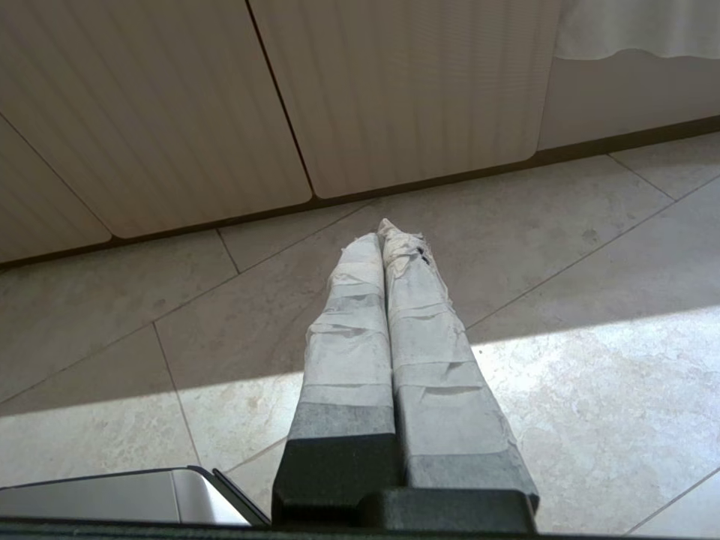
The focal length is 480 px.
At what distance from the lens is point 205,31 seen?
2.103ft

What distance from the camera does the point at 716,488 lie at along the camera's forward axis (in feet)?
1.97

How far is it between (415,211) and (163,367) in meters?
0.54

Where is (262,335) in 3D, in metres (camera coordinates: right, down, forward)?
(-0.169, 0.114, 0.838)

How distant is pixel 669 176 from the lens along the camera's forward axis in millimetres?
878

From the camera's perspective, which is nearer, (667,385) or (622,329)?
(667,385)

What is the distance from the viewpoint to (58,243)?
0.96 meters

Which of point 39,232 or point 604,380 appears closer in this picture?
point 604,380

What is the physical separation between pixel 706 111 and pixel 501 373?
61.0 cm

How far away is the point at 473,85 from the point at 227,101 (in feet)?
1.25

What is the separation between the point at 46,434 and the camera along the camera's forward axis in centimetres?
79.9

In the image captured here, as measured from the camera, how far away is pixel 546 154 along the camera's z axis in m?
0.92

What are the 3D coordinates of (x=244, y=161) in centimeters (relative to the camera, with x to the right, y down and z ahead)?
(-20.2, -18.9, 83.7)

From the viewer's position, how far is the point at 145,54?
0.66 m

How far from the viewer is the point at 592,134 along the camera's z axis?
2.906 feet

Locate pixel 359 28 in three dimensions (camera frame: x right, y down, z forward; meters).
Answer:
(0.000, -0.331, 0.662)

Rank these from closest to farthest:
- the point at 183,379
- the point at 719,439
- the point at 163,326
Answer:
the point at 719,439 < the point at 183,379 < the point at 163,326

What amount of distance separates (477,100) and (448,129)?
0.215 feet

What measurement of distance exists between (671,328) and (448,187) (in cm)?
44.4

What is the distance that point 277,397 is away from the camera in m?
0.77

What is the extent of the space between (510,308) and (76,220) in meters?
0.81

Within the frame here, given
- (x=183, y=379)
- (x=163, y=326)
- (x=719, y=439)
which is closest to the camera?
(x=719, y=439)

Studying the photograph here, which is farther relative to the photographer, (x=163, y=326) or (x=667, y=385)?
(x=163, y=326)
